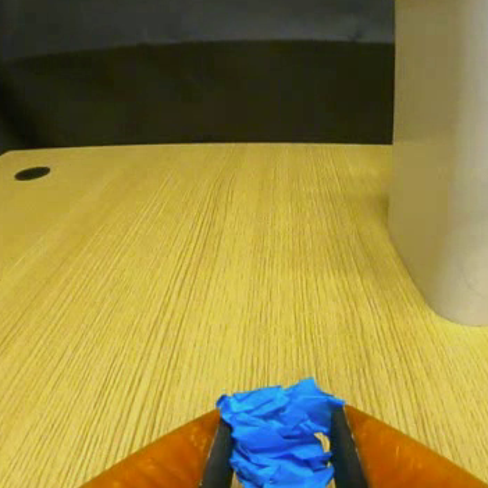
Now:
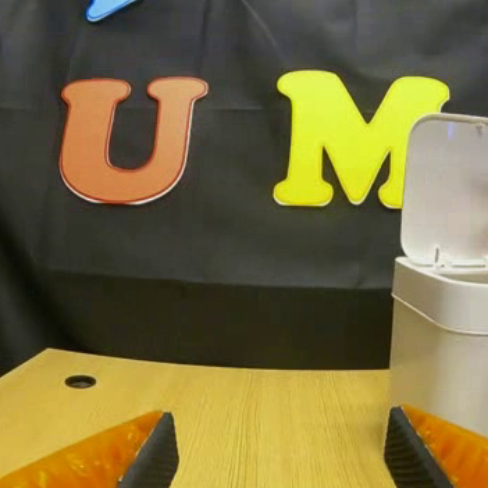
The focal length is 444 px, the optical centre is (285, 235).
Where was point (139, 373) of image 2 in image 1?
[102, 156]
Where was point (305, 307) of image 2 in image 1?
[294, 72]
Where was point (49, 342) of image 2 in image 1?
[9, 143]
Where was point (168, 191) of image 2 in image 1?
out of view
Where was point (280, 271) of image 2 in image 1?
[263, 32]
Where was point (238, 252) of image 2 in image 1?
[213, 15]
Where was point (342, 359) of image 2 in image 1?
[339, 123]
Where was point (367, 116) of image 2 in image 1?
out of view
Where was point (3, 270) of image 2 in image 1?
out of view
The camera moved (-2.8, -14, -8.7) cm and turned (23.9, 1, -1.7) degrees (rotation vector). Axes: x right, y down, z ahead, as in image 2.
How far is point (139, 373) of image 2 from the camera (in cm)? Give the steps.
Match in image 1: (102, 156)
Lens distortion: too large to triangulate
Depth by eye ≈ 67.1 cm
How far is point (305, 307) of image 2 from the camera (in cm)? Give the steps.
Match in image 1: (294, 72)
Lens distortion: too large to triangulate
Depth by eye ≈ 74.7 cm
